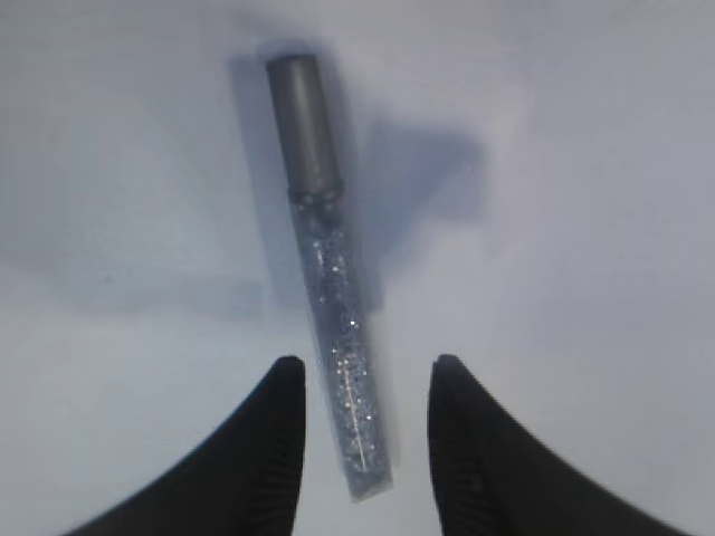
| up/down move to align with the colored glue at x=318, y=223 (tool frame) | 30 millimeters up. |
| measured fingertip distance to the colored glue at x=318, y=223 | 43 millimeters. |
